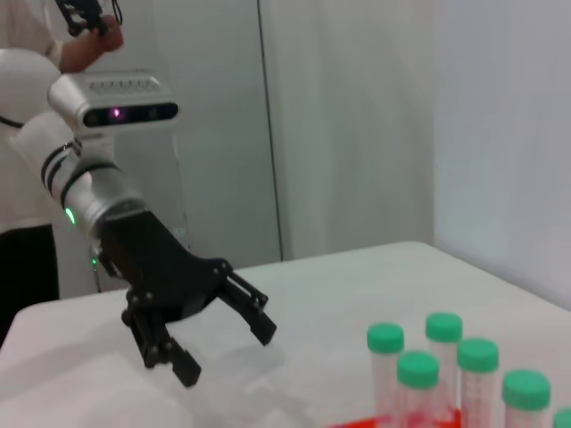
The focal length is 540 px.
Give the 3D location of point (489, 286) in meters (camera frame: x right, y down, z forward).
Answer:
(0.254, 0.091, 0.699)

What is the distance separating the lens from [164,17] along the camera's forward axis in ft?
6.402

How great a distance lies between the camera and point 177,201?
209.7cm

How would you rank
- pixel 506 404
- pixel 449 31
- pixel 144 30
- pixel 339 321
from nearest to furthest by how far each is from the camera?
pixel 506 404
pixel 339 321
pixel 449 31
pixel 144 30

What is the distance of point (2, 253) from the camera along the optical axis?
118.3cm

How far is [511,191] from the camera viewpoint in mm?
709

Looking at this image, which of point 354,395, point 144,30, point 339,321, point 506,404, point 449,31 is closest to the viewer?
point 506,404

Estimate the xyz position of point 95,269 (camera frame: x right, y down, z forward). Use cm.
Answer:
(-73.7, 20.3, 204.0)

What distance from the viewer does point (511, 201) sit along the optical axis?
711 millimetres

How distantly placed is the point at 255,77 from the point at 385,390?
188.5cm

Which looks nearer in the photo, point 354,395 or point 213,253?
point 354,395

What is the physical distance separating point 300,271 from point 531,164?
0.336 meters

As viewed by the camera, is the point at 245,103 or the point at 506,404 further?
the point at 245,103

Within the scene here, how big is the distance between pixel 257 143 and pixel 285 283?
4.624 ft

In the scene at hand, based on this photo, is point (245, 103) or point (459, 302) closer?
point (459, 302)

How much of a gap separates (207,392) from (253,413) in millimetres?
56

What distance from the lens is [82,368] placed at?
544mm

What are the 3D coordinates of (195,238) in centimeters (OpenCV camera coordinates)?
(-38.3, 9.2, 216.4)

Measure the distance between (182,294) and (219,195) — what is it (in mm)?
1753

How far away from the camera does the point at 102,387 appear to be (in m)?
0.508

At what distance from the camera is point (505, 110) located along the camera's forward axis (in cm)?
70.4

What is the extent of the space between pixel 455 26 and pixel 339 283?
41.0 cm

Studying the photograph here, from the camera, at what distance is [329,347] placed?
56.1cm
